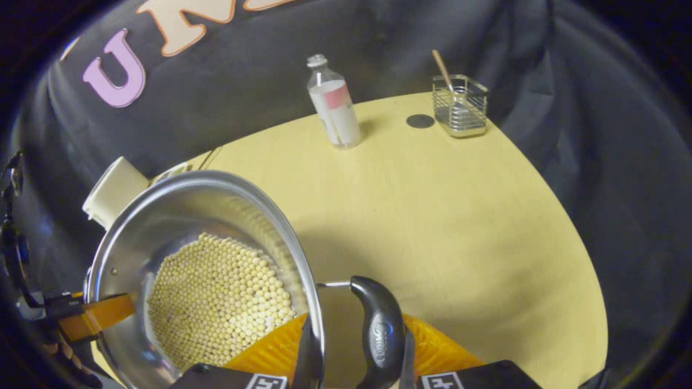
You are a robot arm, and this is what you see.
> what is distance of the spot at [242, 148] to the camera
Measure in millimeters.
~543 mm
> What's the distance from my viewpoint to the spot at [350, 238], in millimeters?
~287 mm
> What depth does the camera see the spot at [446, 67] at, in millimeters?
~445 mm
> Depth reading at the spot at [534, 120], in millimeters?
~499 mm
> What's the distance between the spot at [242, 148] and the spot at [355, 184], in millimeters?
~351 mm
